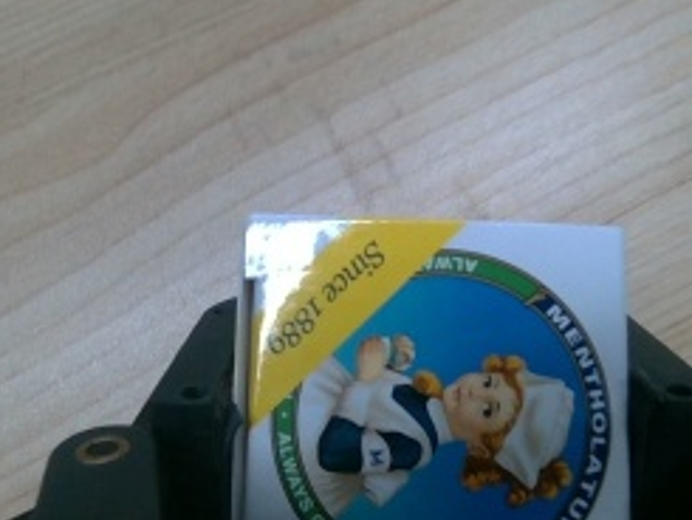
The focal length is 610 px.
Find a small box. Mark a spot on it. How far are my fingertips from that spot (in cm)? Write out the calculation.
Where the fingertips would meet: pixel (397, 340), depth ≈ 11.2 cm
Small box: pixel (430, 495), depth ≈ 6.9 cm
Ahead = object depth - fingertip depth = 6.9 - 11.2 = -4.3 cm
Right of the fingertips ≈ 0.0 cm
Down from the fingertips ≈ 1.5 cm
Total distance = √(ahead² + right² + down²) = √((-4.3)² + 0.0² + 1.5²) = 4.6 cm
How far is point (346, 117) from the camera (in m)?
0.137
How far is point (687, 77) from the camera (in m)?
0.136
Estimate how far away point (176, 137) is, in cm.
13.7
